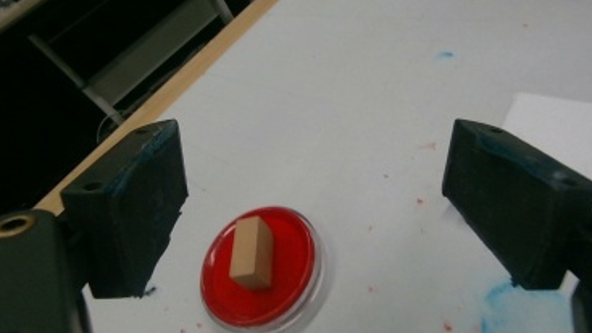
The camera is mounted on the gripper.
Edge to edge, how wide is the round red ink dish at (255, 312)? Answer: about 77 mm
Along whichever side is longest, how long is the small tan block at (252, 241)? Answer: about 39 mm
